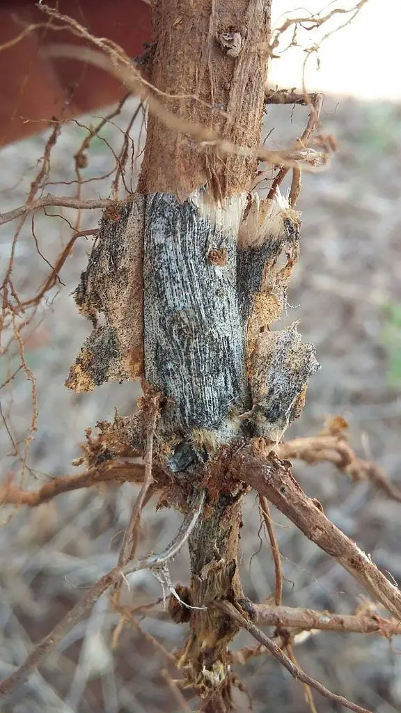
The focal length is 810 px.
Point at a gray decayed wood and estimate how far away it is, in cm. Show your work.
Location: (193, 317)
Edges: (171, 196), (203, 428)
Size in pixels = sqrt((203 - 171)**2 + (428 - 196)**2) = 234 px
Actual size ~ 3.9 cm
Depth = focal length * actual size / size in pixels = 810 * 3.9 / 234 = 13.5 cm
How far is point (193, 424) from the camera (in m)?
0.136
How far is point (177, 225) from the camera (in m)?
0.132
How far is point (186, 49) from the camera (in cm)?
13.0
